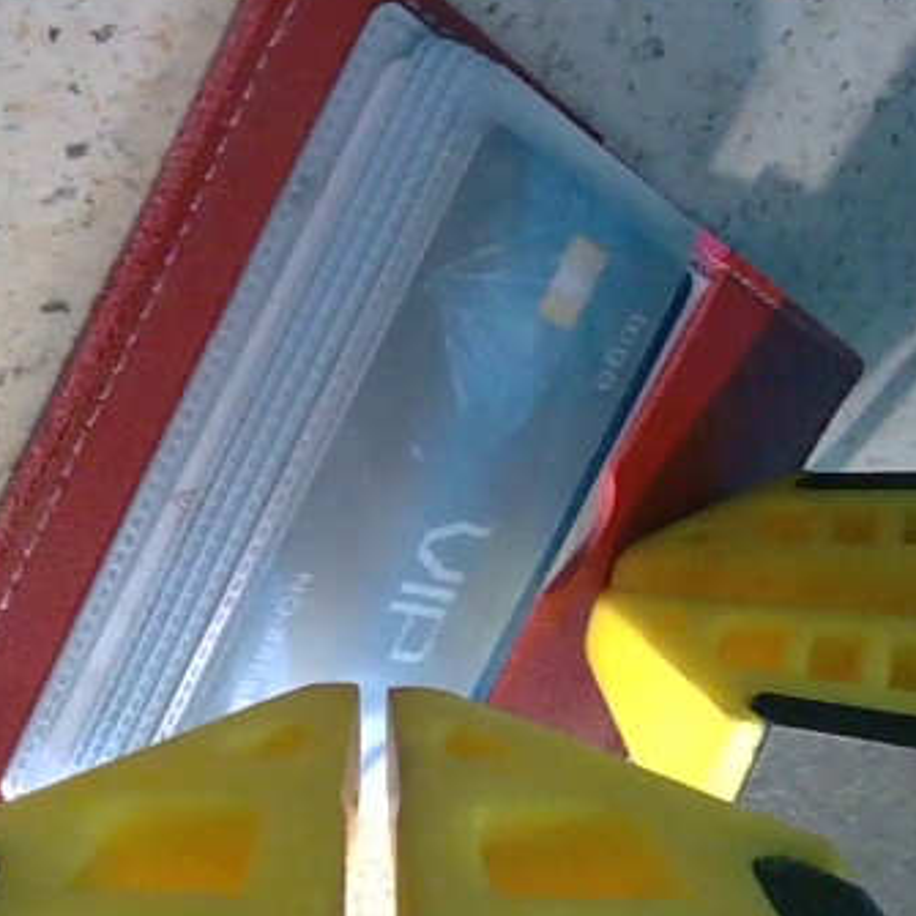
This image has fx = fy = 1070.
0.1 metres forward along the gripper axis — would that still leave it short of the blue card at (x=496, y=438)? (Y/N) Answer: N
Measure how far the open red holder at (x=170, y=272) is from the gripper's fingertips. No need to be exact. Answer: 2 inches
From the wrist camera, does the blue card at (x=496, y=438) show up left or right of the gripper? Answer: right
